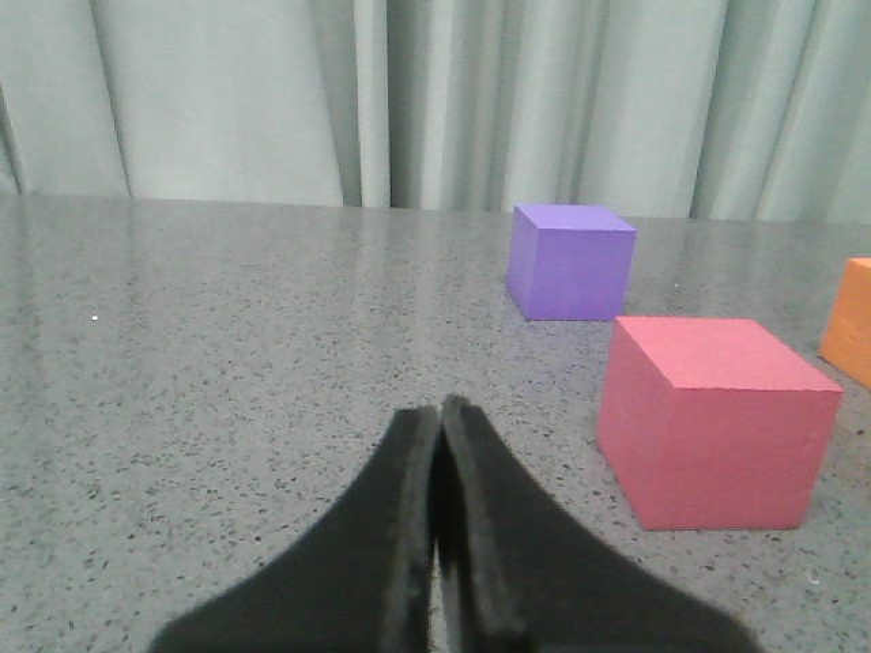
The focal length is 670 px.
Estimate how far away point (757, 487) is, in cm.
23.7
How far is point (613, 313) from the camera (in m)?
0.417
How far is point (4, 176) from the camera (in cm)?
61.0
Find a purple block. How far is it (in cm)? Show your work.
Position in the image: (569, 261)
Opposite edges: (510, 260), (630, 265)
Size in pixels = √((630 − 510)² + (265 − 260)²) = 120 px
True size ≈ 7.8 cm
Distance = focal length × true size ÷ size in pixels = 670 × 7.8 ÷ 120 = 43.5 cm
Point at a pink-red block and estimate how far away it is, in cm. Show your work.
Position in the image: (717, 418)
Opposite edges: (599, 421), (832, 428)
Size in pixels = √((832 − 599)² + (428 − 421)²) = 233 px
True size ≈ 8.5 cm
Distance = focal length × true size ÷ size in pixels = 670 × 8.5 ÷ 233 = 24.4 cm
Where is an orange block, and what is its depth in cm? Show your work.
Position in the image: (845, 347)
Opposite edges: (845, 267), (845, 372)
Size in pixels = 372 − 267 = 105 px
True size ≈ 5.8 cm
Distance = focal length × true size ÷ size in pixels = 670 × 5.8 ÷ 105 = 37.0 cm
